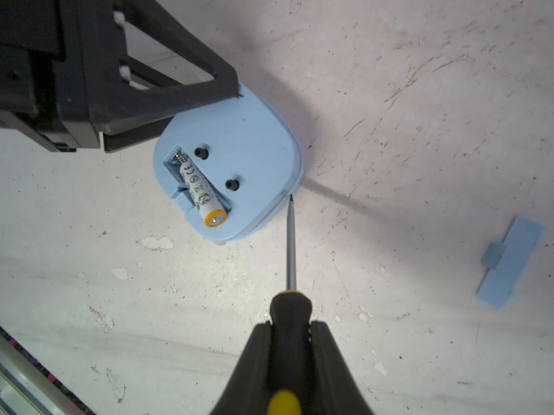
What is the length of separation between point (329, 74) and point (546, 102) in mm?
141

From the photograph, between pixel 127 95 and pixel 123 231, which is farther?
pixel 123 231

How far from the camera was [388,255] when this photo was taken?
166 mm

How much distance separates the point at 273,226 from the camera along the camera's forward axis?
187 millimetres

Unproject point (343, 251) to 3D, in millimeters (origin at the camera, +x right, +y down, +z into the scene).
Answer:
(50, 31, 174)

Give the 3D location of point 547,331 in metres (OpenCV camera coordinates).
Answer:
(0.174, 0.074, 0.142)

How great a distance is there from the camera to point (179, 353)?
21.1 centimetres

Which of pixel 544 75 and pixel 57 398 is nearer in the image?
pixel 544 75

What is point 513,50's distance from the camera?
0.472 ft

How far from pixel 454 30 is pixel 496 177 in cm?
9.8

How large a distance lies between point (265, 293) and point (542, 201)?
0.651 feet

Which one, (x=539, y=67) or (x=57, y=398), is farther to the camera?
(x=57, y=398)

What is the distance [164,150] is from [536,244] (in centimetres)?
25.2

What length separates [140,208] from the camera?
219 mm

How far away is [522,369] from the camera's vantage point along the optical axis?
0.480ft

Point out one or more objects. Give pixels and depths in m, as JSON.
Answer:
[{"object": "small white cylindrical battery", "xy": [200, 189], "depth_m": 0.153}, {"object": "flat light-blue plastic cover", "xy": [510, 260], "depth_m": 0.145}]

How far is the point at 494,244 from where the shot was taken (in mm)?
147

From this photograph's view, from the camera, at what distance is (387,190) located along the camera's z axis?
0.165 meters
